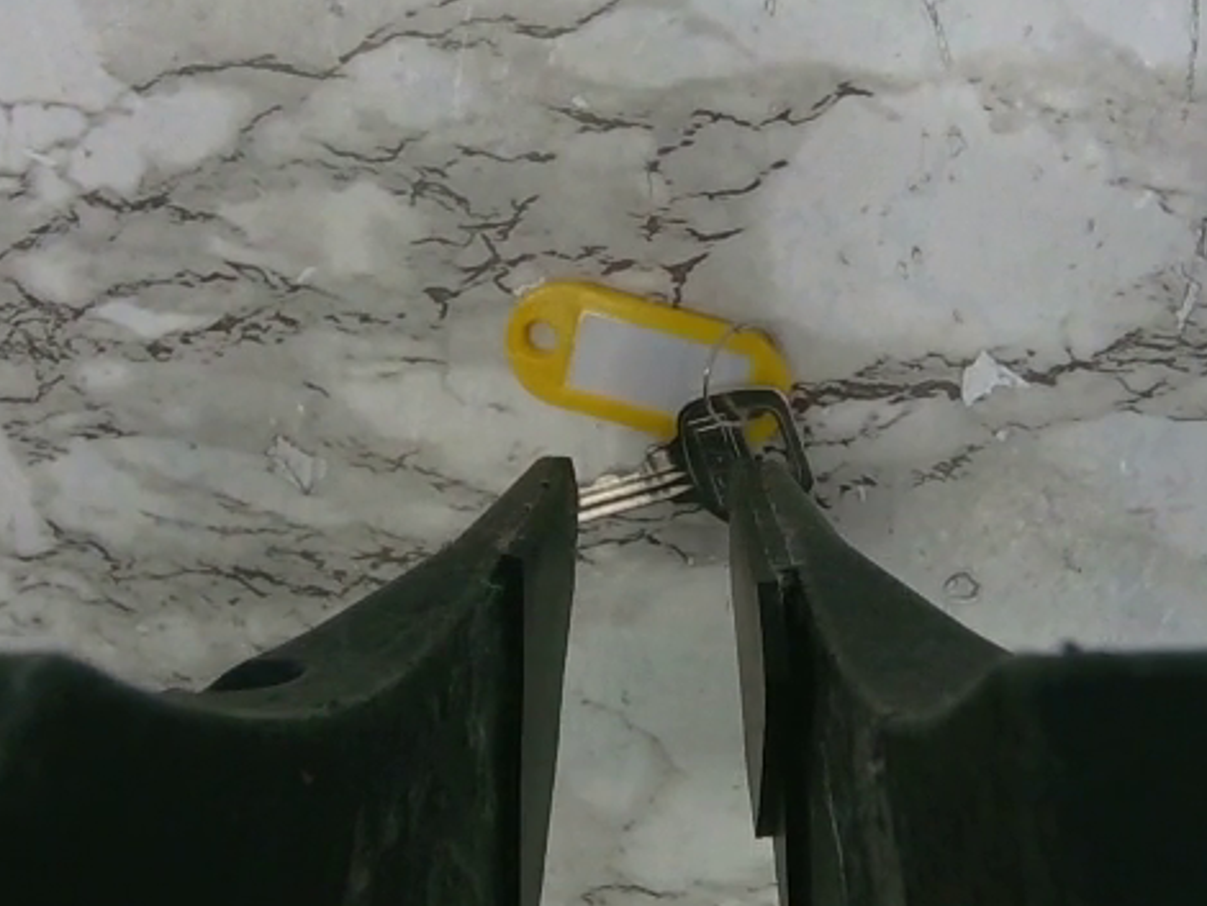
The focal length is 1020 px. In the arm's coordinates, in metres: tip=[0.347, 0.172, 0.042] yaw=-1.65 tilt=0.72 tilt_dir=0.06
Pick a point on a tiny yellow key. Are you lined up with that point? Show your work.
Tiny yellow key: at (599, 350)
Going straight down, the gripper lands at: (672, 438)
Offset right in the picture ≈ -0.012 m
Offset up in the picture ≈ 0.015 m
Picture right, in the arm's axes = (cos(yaw), sin(yaw)) = (cos(-1.65), sin(-1.65)) = (-0.079, -0.997)
Picture up, in the arm's axes = (-sin(yaw), cos(yaw)) = (0.997, -0.079)
Move = offset right * picture right + offset up * picture up = -0.012 * (-0.079, -0.997) + 0.015 * (0.997, -0.079) = (0.016, 0.011) m
New position = tip + move = (0.347, 0.172) + (0.016, 0.011) = (0.363, 0.183) m
Distance to move = sqrt(0.016^2 + 0.011^2) = 0.019 m
Lined up (within 0.02 m)? 0.019 < 0.02, so yes
